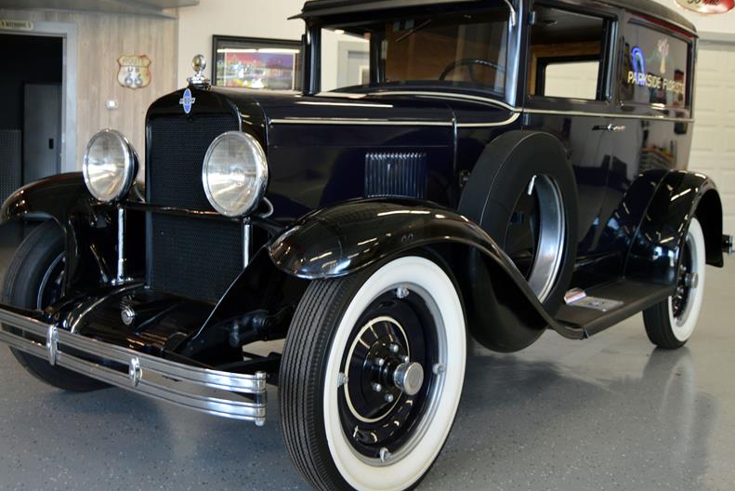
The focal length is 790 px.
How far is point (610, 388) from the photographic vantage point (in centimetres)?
355

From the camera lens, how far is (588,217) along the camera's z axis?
359cm

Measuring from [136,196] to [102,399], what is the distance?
0.82 meters

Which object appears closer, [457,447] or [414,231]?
[414,231]

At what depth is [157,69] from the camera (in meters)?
7.23

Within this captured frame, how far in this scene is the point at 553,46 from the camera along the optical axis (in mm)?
3730

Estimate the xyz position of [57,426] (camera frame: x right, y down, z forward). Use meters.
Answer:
(-1.11, 0.65, 2.79)

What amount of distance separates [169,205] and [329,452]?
1.10m

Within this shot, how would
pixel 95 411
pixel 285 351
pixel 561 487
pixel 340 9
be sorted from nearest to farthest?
pixel 285 351, pixel 561 487, pixel 95 411, pixel 340 9

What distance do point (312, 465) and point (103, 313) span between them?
0.92 meters

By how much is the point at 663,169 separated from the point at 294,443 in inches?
109

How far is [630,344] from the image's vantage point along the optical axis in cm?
437

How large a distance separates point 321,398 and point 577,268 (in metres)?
1.93

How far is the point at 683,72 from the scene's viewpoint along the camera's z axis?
14.0 feet

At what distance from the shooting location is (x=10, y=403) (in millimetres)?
2999

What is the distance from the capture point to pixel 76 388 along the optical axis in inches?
121

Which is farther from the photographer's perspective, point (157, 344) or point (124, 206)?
point (124, 206)

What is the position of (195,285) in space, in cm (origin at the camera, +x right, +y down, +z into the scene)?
(-58, 14, 265)

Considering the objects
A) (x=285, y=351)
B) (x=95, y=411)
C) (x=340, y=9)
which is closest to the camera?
(x=285, y=351)

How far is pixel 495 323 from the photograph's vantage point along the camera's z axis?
2702 millimetres

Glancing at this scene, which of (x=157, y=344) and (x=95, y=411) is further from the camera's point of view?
(x=95, y=411)

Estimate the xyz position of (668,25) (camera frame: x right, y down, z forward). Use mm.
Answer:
(1482, -1083, 3973)

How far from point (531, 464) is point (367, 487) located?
0.70m
